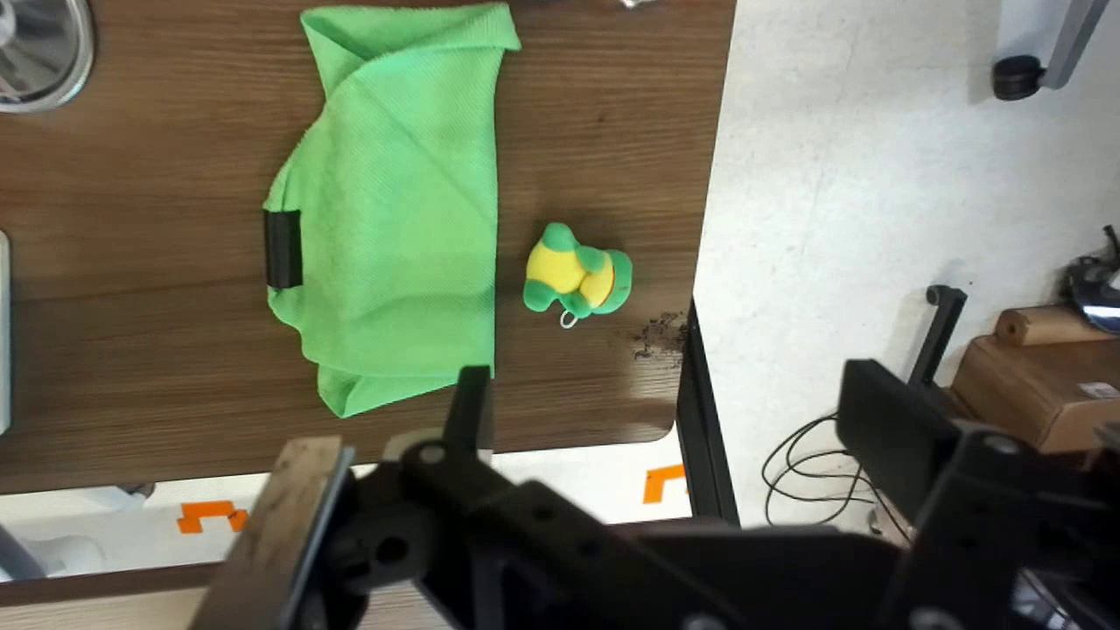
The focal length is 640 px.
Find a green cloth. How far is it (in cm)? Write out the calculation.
Location: (402, 227)
Edge pixels: (267, 198), (497, 217)
Apparent span = √((497 − 267)² + (217 − 198)²) = 231 px
True span ≈ 12.5 cm
Distance = focal length × true span / apparent span = 640 × 12.5 / 231 = 34.6 cm
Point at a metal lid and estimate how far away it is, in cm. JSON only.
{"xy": [39, 57], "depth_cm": 30.5}
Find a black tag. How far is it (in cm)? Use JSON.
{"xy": [282, 248], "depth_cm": 36.6}
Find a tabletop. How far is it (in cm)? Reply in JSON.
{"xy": [612, 113], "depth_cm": 35.6}
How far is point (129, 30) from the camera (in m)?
0.306
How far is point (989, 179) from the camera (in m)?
1.251
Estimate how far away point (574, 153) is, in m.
0.365
